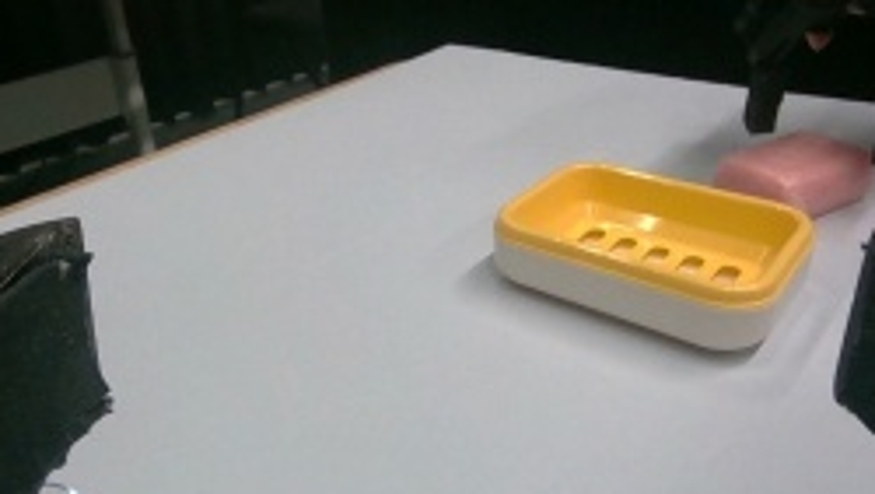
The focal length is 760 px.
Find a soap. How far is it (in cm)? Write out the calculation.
Pixel: (806, 169)
Opposite edges: (738, 150), (865, 190)
Apparent span = sqrt((865 - 738)^2 + (190 - 150)^2) = 133 px
Real span ≈ 7.1 cm
Distance = focal length * real span / apparent span = 760 * 7.1 / 133 = 40.6 cm
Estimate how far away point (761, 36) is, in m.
0.44
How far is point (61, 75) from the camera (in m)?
1.79
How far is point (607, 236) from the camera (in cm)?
39.2
